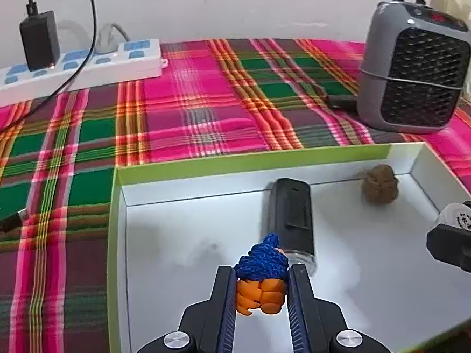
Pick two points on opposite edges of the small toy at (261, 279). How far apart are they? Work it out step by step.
Real span ≈ 2.6 cm
Endpoints: (259, 243), (263, 312)
Span in pixels = √((263 − 259)² + (312 − 243)²) = 69 px
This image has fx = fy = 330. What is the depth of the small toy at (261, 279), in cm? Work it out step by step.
Distance from the camera = focal length × real span / span in pixels = 330 × 2.6 / 69 = 12.4 cm
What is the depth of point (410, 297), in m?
0.19
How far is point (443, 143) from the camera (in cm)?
32.1
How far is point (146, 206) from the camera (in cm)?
21.8
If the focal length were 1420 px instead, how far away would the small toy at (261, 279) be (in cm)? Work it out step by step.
Distance from the camera = focal length × real span / span in pixels = 1420 × 2.6 / 69 = 53.5 cm
